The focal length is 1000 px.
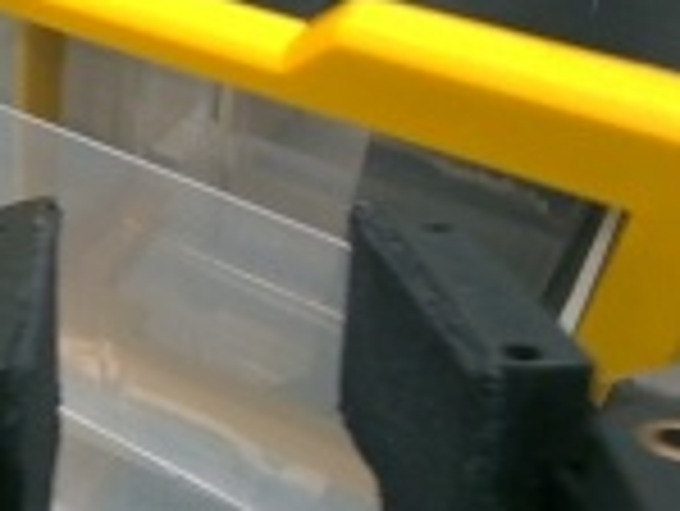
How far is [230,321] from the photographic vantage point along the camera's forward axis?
6.98 inches

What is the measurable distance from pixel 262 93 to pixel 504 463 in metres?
0.110

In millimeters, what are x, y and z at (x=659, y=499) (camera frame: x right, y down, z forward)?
(19, 15, 68)

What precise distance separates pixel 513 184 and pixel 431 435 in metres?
0.098

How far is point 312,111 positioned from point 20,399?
4.80 inches

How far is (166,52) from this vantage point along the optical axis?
0.178m

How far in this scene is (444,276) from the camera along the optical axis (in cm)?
9.2

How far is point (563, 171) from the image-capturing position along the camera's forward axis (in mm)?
166

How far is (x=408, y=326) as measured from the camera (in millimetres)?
90

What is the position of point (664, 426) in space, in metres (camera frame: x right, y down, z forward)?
(0.022, 0.012, 0.078)

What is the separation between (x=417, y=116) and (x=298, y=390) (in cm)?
5.2

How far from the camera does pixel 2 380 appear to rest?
0.071 meters

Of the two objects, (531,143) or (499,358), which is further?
(531,143)

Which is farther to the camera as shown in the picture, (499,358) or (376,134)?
(376,134)

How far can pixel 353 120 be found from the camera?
0.173 m

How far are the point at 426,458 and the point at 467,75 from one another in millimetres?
90

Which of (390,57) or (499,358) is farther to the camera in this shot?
(390,57)

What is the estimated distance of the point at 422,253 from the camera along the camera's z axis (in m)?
0.096

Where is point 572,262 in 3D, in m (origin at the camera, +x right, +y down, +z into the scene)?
(0.036, 0.001, 0.174)

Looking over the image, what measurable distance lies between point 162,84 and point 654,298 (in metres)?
0.098

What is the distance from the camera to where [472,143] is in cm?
16.8
